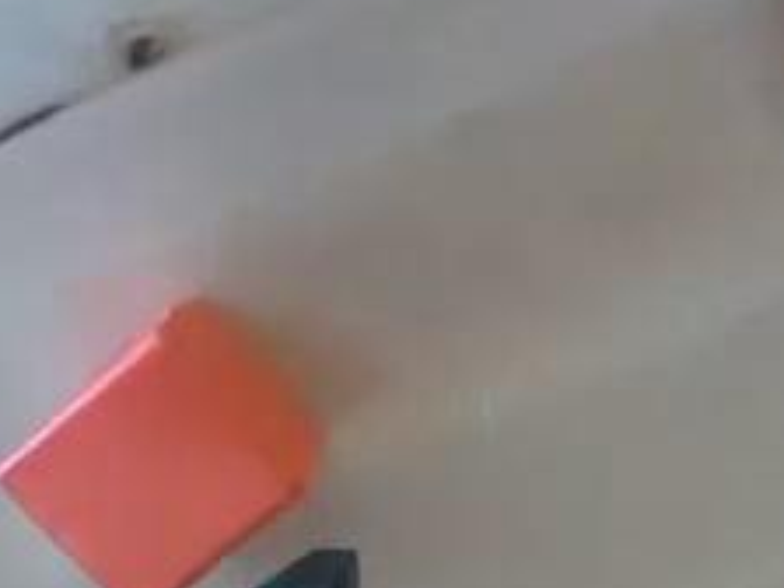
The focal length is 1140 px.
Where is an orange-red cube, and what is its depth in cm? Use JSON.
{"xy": [159, 456], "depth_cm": 14.8}
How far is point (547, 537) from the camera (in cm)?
18.5
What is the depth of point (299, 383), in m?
0.176
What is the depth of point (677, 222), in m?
0.172
